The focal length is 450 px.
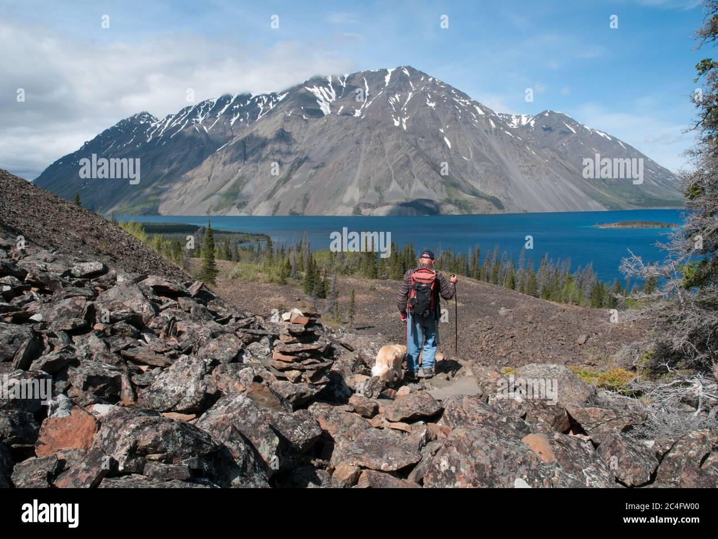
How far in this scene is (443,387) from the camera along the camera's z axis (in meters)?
9.76

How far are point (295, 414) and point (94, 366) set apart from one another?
2976 millimetres

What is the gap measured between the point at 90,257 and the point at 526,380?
1341 centimetres

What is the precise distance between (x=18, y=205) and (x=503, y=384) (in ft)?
55.8

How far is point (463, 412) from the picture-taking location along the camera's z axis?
22.4ft

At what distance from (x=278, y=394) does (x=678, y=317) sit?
35.8 ft

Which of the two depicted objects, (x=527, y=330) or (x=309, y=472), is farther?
(x=527, y=330)

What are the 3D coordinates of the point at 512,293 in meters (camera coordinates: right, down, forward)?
(15.34, 2.43, 45.29)

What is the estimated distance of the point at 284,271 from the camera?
46.7m

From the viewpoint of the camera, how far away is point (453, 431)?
5.66 metres

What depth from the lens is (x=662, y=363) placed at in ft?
40.2

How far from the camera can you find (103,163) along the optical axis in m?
23.8

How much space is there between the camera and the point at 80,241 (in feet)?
52.0

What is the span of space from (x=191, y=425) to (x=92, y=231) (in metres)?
15.1

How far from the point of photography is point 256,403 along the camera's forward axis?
601 cm

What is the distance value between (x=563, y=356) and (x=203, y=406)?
58.5 feet

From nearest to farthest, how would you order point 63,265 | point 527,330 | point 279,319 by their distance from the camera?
point 63,265
point 279,319
point 527,330

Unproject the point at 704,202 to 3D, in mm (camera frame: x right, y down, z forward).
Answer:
(8736, -1700, 11471)

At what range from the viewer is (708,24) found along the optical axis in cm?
1204

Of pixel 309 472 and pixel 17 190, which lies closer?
pixel 309 472

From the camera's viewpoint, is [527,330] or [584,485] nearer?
[584,485]

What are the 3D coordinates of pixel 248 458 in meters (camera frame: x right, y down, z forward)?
(-1.22, 2.07, 5.00)

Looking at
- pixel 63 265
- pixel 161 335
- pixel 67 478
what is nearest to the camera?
pixel 67 478
